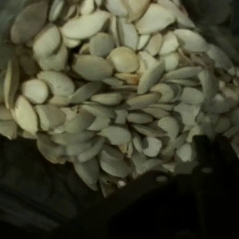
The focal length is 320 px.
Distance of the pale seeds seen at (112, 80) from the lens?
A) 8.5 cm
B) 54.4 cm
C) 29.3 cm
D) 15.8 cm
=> D
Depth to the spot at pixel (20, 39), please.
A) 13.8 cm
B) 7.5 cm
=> A
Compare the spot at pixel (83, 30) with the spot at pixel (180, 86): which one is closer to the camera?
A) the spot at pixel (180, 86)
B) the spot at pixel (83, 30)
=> B
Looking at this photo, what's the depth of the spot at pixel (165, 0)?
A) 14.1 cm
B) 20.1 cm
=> A
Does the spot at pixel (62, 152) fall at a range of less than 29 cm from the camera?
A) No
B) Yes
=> B
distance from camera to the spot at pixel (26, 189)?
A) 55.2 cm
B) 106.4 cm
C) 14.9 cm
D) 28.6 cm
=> C
